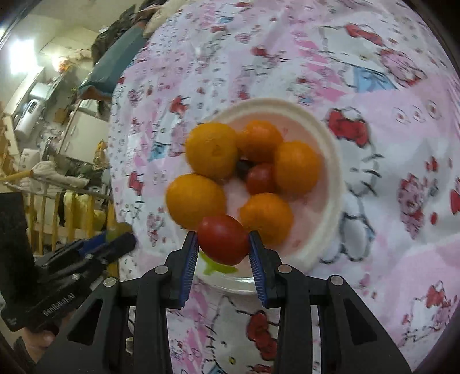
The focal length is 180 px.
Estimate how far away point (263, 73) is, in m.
0.19
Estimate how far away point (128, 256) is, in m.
0.27
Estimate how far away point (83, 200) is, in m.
1.45
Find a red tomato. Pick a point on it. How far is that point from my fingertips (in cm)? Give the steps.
Where the fingertips would meet: pixel (224, 240), depth ≈ 12.9 cm
Red tomato: pixel (223, 240), depth ≈ 10.8 cm
Ahead = object depth - fingertip depth = 10.8 - 12.9 = -2.1 cm
Right of the fingertips ≈ -0.1 cm
Down from the fingertips ≈ -0.6 cm
Distance = √(ahead² + right² + down²) = √((-2.1)² + (-0.1)² + (-0.6)²) = 2.2 cm
